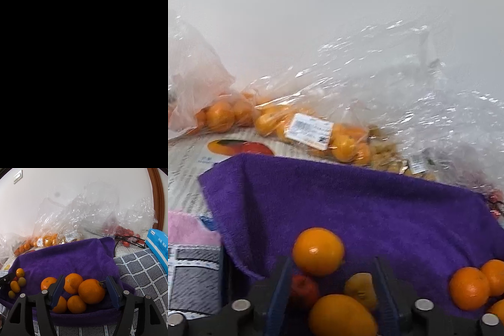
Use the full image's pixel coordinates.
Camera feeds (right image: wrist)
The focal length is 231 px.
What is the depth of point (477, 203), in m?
0.286
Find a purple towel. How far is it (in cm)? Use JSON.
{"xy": [373, 212], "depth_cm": 23.5}
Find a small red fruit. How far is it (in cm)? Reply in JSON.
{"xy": [304, 291], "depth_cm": 13.0}
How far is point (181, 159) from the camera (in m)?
0.205
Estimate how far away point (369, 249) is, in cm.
19.5
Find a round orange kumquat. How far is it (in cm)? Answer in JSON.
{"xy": [317, 251], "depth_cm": 14.4}
